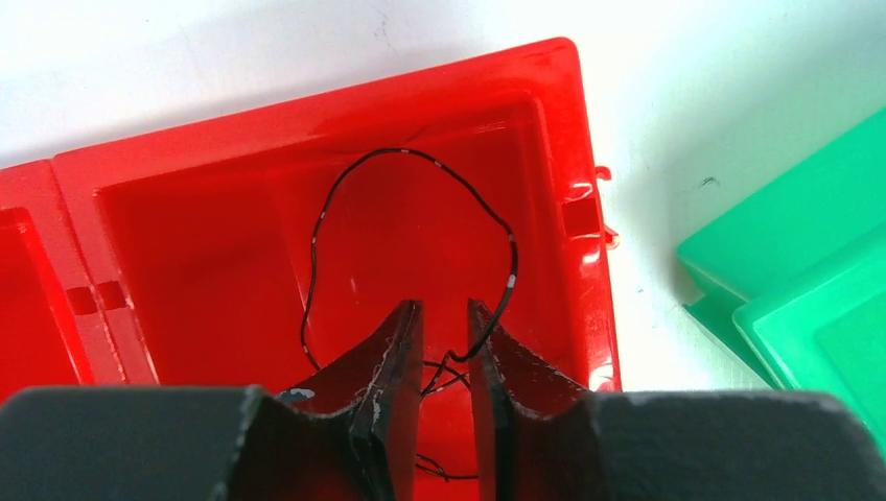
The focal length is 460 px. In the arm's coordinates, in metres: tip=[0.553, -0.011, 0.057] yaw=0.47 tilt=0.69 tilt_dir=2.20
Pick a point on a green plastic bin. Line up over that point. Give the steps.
Green plastic bin: at (786, 261)
Where the gripper would land: (455, 287)
Gap right in the picture ≈ 0.086 m
Gap up in the picture ≈ 0.025 m
Picture right, in the arm's axes = (cos(yaw), sin(yaw)) = (cos(0.47), sin(0.47)) = (0.892, 0.453)
Picture up, in the arm's axes = (-sin(yaw), cos(yaw)) = (-0.453, 0.892)
Move = gap right × picture right + gap up × picture up = 0.086 × (0.892, 0.453) + 0.025 × (-0.453, 0.892) = (0.065, 0.061) m
New position = tip + move = (0.553, -0.011) + (0.065, 0.061) = (0.618, 0.050) m
Length of the move = √(0.065² + 0.061²) = 0.089 m
Lined up before the move (within 0.02 m)? 0.089 ≥ 0.02, so no
